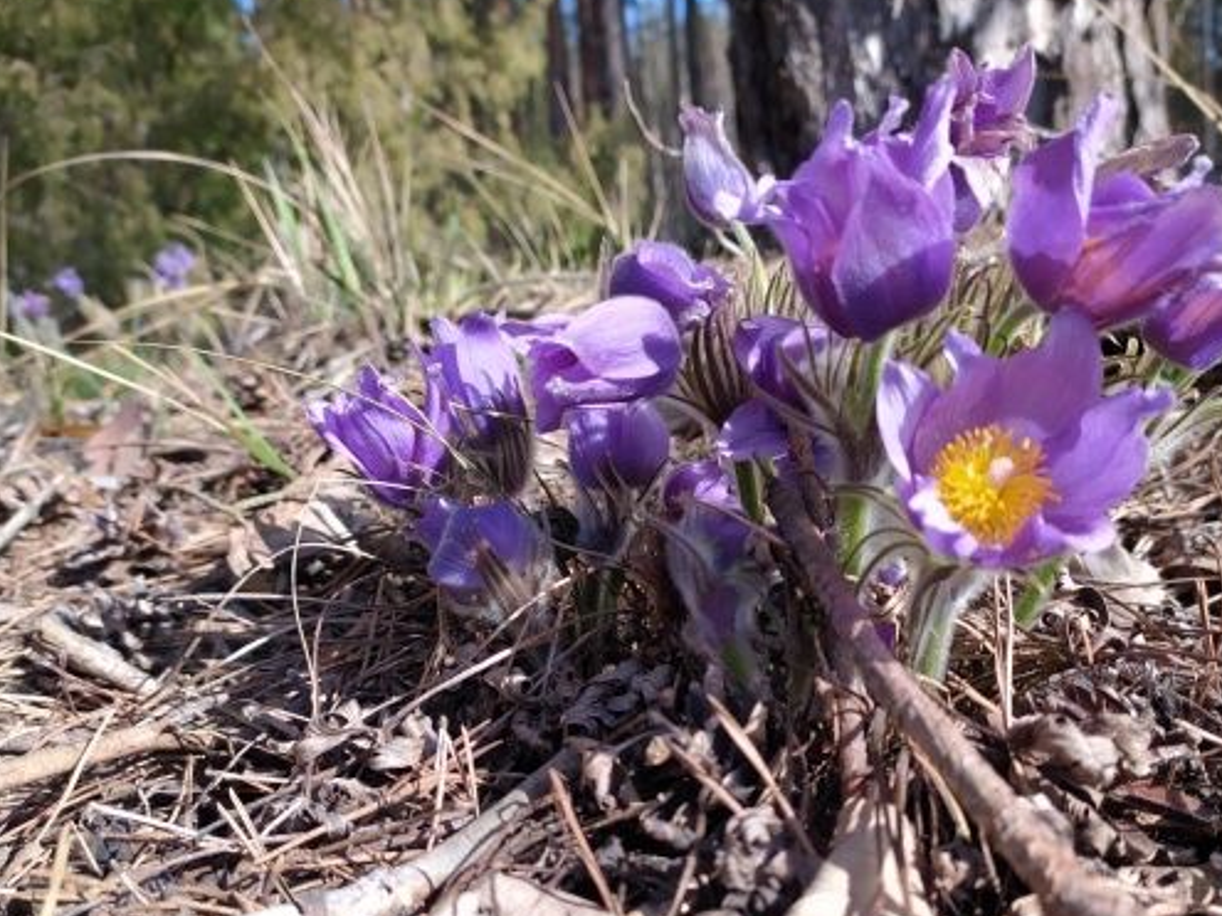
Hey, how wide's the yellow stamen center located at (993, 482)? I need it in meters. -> Close to 0.019 m.
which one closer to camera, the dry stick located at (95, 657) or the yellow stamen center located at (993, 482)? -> I'd say the yellow stamen center.
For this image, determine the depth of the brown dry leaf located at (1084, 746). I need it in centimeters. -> Looks like 26.5 cm.
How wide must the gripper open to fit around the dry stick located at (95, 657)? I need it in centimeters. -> Around 0.9 cm across.
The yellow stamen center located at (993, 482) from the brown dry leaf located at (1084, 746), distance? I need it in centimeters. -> roughly 4.8 cm
